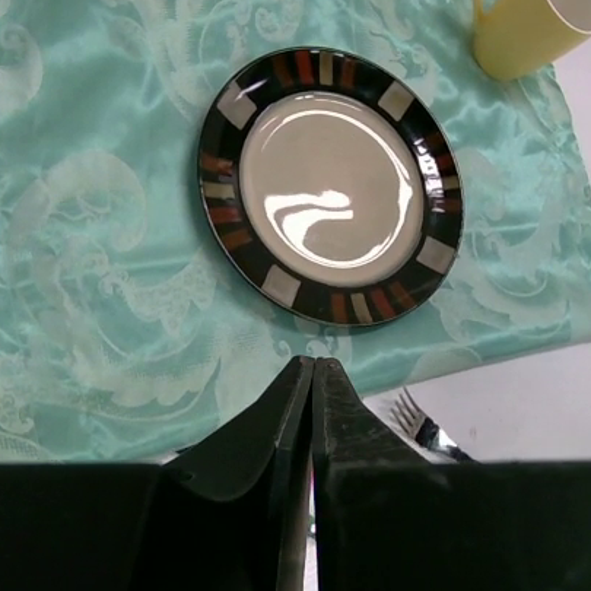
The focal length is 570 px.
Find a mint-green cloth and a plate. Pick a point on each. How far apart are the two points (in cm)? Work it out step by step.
Mint-green cloth: pixel (76, 63), depth: about 38.8 cm
Plate: pixel (333, 200), depth: about 45.4 cm
Offset in the image plane: about 19.5 cm
Depth offset = 45.4 - 38.8 = 6.6 cm
Total distance = sqrt(offset in the image plane^2 + depth offset^2) = sqrt(19.5^2 + 6.6^2) = 20.6 cm
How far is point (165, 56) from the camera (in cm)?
41.4
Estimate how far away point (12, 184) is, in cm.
36.1
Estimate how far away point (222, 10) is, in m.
0.436
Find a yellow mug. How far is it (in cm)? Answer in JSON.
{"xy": [553, 8], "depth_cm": 45.8}
